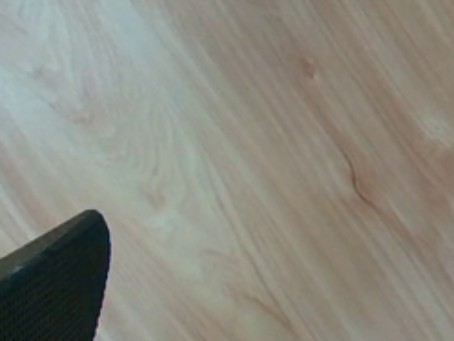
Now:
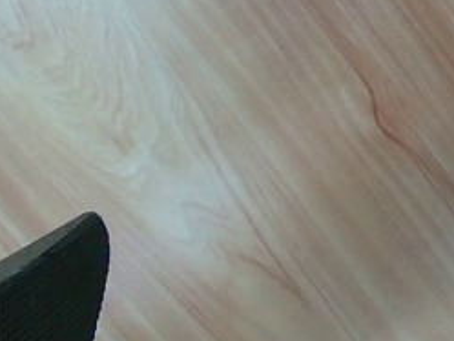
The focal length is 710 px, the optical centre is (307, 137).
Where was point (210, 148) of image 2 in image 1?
[225, 206]
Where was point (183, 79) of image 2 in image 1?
[207, 151]
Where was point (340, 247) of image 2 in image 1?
[324, 288]
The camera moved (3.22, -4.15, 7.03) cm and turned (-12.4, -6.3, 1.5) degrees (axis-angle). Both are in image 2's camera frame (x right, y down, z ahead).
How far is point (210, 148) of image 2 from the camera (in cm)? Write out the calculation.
Same point in image 1: (225, 206)
Lens distortion: small
With the camera's turn undone = (225, 206) rotated by (12.4, 6.3, -1.5) degrees = (303, 53)
Disparity in y = 53 − 148 = -95 px
Pixels from centre = 53 − 137 = -84 px
Depth = (focal length × move down − pixels from centre × move ahead) / disparity = (710 × (-4.15) − (-84) × 7.03) / (-95) = (-2946.5 − (-590.52)) / (-95) = -2355.98 / (-95) = 24.8 cm
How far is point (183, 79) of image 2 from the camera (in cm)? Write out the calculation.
Same point in image 1: (207, 151)
Lens distortion: small
With the camera's turn undone = (207, 151) rotated by (12.4, 6.3, -1.5) degrees = (283, -2)
Disparity in x = 283 − 183 = 100 px
Pixels from centre = 283 − 307 = -24 px
Depth = (focal length × move right − pixels from centre × move ahead) / disparity = (710 × 3.22 − (-24) × 7.03) / 100 = (2286.2 − (-168.72)) / 100 = 2454.92 / 100 = 24.5 cm
